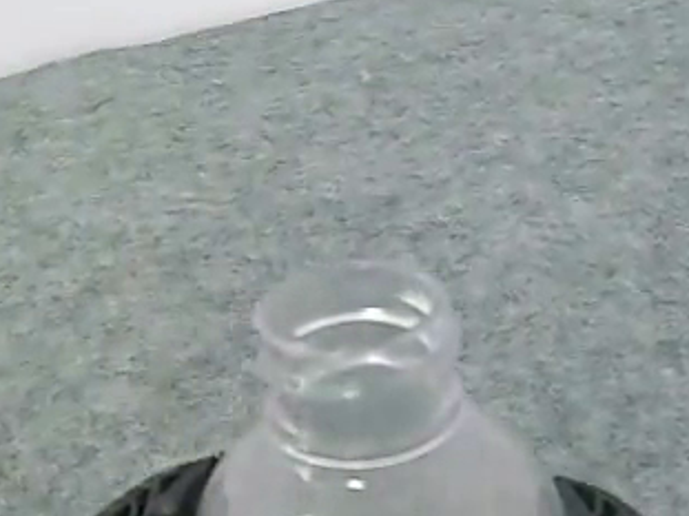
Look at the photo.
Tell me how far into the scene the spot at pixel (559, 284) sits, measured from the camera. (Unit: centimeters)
Approx. 31.1 centimeters.
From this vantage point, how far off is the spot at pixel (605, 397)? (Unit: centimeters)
Approx. 27.9 centimeters.
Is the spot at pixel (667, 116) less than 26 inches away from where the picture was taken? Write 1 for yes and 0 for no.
1
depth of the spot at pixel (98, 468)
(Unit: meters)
Approx. 0.283 meters.
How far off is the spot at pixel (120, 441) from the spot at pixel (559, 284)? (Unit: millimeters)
Approx. 141 millimeters.
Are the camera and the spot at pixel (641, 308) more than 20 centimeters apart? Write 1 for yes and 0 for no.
1
